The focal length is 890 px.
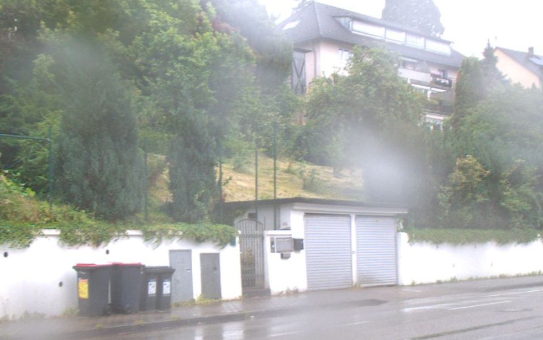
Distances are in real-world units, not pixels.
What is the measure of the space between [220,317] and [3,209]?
15.8ft

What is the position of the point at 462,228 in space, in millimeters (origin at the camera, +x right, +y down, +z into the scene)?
(6822, 1985, 32036)

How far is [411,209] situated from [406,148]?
6.54ft

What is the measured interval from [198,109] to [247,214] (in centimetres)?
469

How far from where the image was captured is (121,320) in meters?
16.7

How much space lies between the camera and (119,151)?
20.1 metres

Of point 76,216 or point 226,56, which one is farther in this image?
point 226,56

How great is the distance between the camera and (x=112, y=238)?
63.0 ft

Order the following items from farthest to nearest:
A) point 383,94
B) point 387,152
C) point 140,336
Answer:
point 383,94, point 387,152, point 140,336

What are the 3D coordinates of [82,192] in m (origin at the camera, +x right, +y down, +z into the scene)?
(-4.10, 0.46, 19.23)

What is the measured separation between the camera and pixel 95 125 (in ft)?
63.8

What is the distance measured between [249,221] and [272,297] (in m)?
3.15

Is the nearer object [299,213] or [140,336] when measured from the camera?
[140,336]

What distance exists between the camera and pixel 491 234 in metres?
33.4

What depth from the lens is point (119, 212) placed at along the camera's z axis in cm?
1978

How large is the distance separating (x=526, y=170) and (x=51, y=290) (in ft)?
77.5

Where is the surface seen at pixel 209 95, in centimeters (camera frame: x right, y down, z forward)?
(-169, -192, 2417)

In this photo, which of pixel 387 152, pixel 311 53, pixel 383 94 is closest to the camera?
pixel 387 152

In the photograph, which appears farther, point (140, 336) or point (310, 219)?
point (310, 219)

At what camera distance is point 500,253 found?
113 ft

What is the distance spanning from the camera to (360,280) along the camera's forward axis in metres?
27.3

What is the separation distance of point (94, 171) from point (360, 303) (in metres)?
7.44

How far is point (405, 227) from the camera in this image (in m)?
29.7
